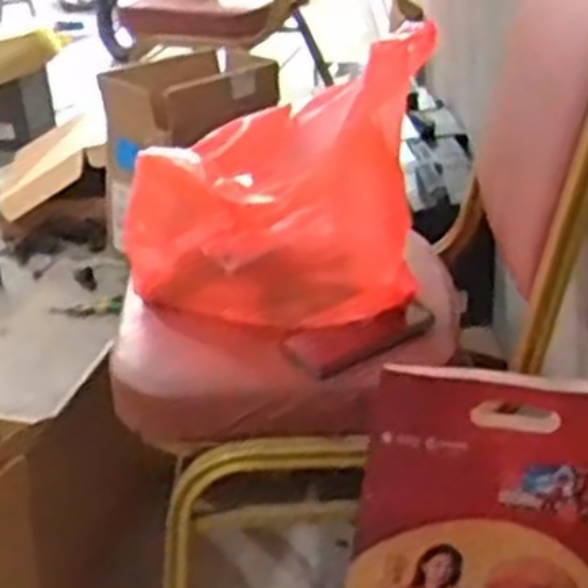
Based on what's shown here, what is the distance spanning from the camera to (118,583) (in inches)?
51.69

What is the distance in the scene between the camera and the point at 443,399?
1036 millimetres

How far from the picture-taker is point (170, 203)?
3.817ft

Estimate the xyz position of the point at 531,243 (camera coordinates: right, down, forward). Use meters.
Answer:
(0.254, -0.055, 1.091)

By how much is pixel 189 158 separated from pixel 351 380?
0.311 metres

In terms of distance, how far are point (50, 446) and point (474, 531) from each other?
487 mm

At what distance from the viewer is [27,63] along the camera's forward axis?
9.237 ft

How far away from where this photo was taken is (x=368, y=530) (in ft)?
3.693

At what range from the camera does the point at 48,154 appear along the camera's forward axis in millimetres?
2693

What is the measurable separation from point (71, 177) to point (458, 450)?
153.7cm

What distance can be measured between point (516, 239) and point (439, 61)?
1.455 meters

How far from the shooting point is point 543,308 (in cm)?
103.4

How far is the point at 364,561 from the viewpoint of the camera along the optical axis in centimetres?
114.2

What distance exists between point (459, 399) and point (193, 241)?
0.347 meters

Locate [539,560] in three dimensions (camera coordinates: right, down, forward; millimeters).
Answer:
(262, 280, 1120)

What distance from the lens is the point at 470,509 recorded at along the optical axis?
109.0 centimetres

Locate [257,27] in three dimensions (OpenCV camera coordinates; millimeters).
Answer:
(-100, -728, 2730)

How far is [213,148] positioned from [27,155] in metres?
1.690
